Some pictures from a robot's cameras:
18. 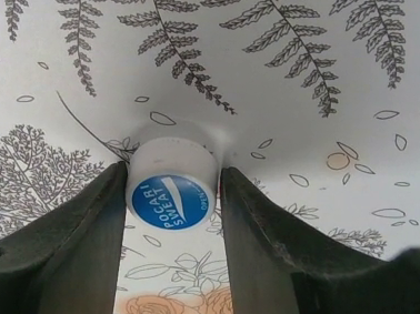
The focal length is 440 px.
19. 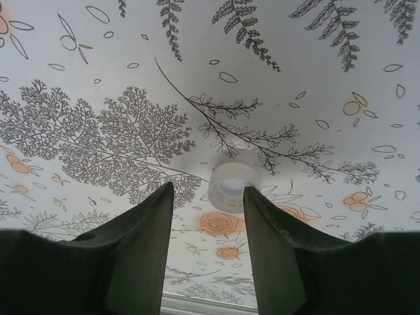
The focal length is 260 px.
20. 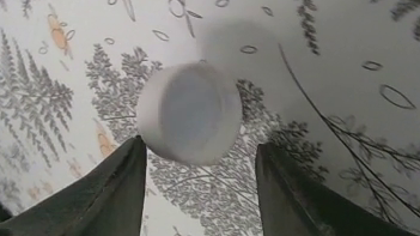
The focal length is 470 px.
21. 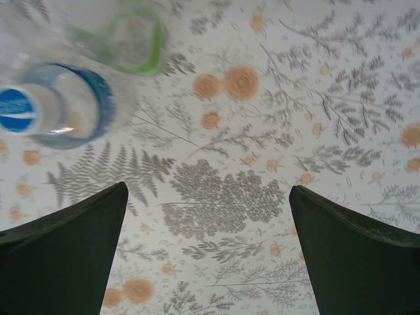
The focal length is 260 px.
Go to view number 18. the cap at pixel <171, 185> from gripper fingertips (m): 0.02
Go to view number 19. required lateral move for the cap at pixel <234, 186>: right
